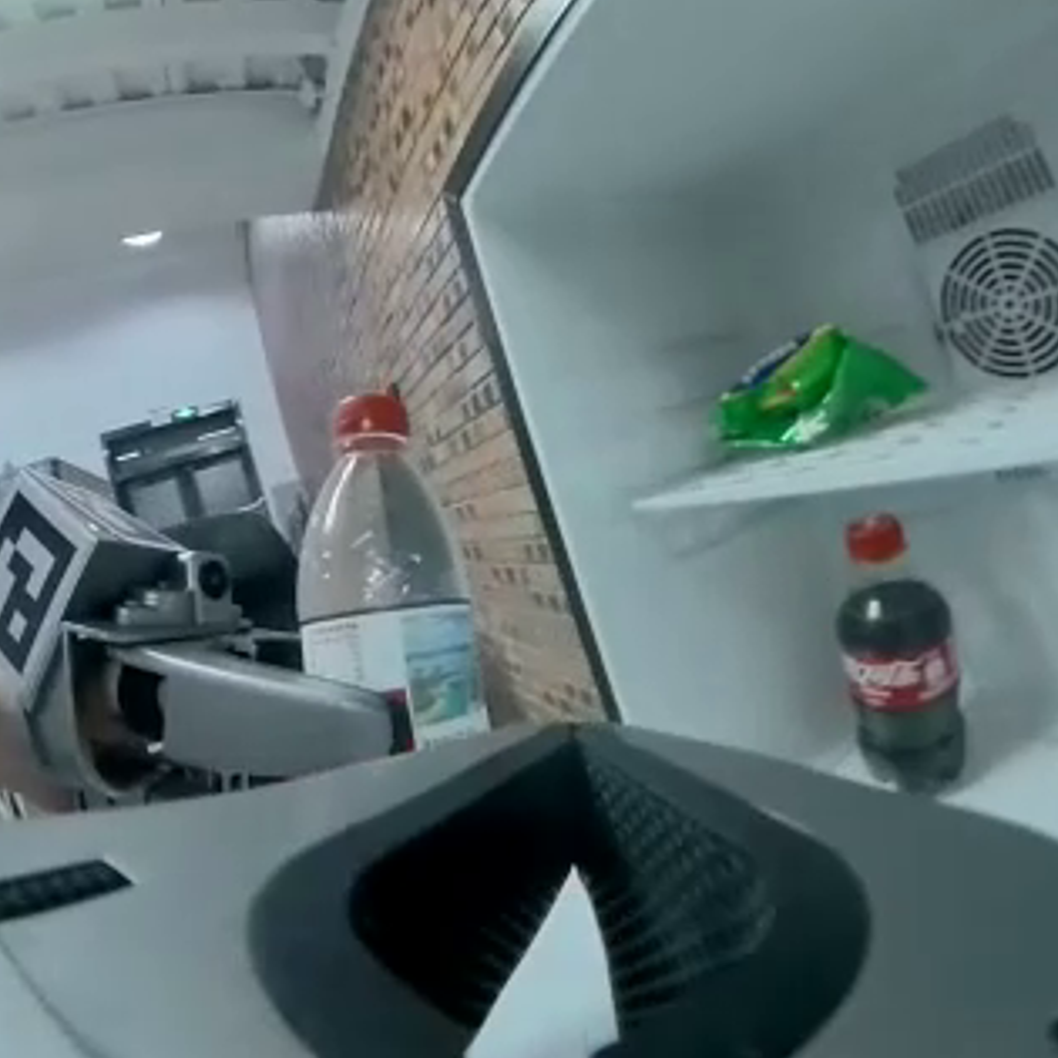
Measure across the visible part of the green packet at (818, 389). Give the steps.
Physical size ~ 10.2 cm
Edge pixels: (721, 442), (887, 353)
Apparent size = sqrt((887 - 721)**2 + (442 - 353)**2) = 188 px
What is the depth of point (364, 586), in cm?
15.6
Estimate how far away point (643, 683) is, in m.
0.280
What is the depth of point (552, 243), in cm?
28.7
